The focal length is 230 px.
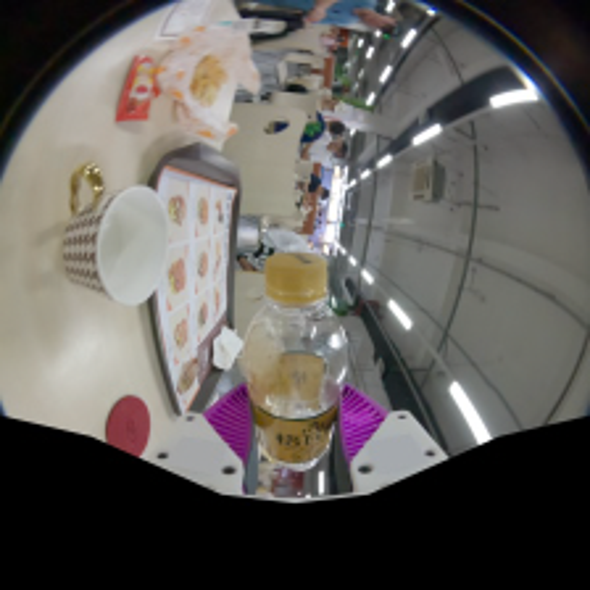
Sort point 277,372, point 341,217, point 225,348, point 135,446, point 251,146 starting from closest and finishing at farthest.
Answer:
point 277,372 < point 135,446 < point 225,348 < point 251,146 < point 341,217

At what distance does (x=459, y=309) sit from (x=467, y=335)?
0.470m

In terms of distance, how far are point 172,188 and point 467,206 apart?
13.116 feet

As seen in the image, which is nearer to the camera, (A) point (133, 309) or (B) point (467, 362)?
(A) point (133, 309)

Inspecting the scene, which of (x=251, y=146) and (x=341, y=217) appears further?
(x=341, y=217)

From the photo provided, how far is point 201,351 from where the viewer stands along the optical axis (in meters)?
0.380

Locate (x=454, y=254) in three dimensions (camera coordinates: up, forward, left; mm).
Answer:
(665, 3155, -2653)

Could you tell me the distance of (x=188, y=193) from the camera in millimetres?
262

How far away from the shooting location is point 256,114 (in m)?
0.485

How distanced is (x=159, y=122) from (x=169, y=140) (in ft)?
0.115

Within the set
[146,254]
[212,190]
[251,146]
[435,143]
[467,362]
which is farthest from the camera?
[435,143]

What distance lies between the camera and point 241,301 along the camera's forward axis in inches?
27.28

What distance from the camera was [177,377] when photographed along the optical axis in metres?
0.294

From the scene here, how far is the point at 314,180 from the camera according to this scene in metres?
4.046

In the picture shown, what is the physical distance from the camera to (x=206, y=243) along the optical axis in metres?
0.350

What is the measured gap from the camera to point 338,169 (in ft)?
21.757

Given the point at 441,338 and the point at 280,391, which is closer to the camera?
the point at 280,391

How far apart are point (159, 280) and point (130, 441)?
0.198m

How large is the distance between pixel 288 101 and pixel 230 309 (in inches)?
74.45

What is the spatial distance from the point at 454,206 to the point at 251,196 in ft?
12.894

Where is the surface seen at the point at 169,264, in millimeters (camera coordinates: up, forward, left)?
(36, 250, 155)

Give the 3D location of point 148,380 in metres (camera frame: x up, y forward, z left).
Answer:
(-0.108, 0.226, 0.183)

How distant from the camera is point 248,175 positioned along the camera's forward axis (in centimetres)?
56.4
